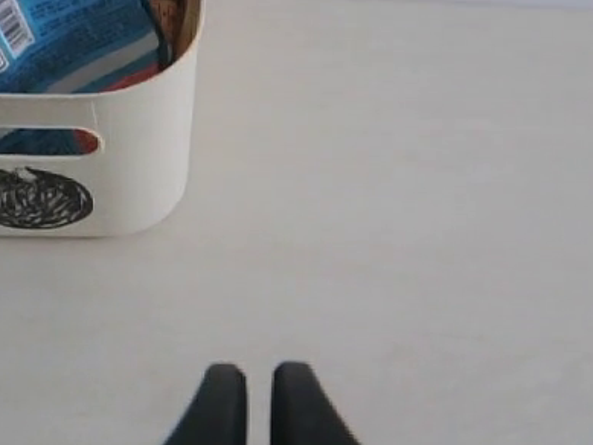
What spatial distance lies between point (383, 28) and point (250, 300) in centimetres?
25.1

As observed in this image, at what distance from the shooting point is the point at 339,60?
0.550 metres

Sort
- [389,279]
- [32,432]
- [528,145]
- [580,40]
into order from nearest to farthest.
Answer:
[32,432]
[389,279]
[528,145]
[580,40]

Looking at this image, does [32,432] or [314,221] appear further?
[314,221]

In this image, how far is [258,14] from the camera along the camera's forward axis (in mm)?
568

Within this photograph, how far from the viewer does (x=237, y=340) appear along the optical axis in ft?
1.398

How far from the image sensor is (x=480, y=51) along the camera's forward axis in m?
0.567

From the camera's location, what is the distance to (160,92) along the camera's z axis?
13.70 inches

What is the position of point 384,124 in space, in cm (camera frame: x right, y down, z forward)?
(6.1, -6.8, 52.2)

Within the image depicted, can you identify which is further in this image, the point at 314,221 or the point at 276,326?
the point at 314,221

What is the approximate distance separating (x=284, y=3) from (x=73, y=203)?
0.840 feet

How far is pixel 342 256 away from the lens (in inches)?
18.18

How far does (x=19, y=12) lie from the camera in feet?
1.226

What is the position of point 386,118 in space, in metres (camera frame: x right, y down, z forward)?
(0.062, -0.073, 0.524)

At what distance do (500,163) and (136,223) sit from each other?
24.6 centimetres

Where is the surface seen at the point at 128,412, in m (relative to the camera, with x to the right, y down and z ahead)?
(-0.089, 0.101, 0.399)

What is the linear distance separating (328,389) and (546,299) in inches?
5.76

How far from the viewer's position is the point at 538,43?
576 millimetres

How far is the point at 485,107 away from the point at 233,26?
193mm

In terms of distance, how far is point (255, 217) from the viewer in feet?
1.547

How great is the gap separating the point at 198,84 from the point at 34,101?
8.30 inches

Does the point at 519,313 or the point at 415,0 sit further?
the point at 415,0

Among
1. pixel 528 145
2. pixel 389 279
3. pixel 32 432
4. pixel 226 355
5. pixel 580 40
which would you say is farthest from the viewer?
pixel 580 40
